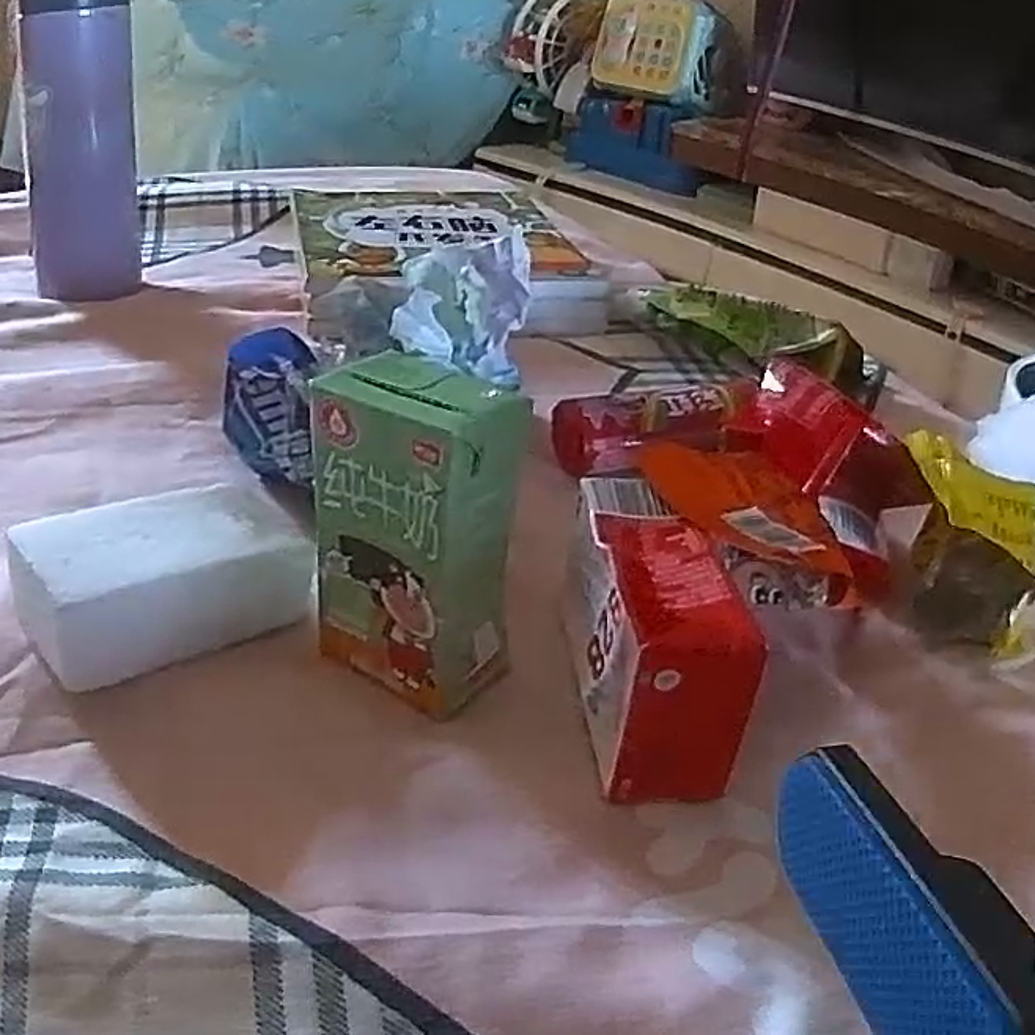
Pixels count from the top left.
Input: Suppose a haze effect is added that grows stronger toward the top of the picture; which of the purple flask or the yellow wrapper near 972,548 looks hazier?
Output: The purple flask.
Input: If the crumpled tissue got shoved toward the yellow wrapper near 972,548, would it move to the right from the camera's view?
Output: Yes.
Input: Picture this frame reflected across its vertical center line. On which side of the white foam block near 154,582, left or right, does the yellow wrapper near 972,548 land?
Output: Left.
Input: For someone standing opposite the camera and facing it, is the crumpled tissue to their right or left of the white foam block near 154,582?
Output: Left.
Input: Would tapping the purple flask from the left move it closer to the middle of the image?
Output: Yes.
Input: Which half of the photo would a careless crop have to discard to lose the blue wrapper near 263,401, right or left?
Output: Left.
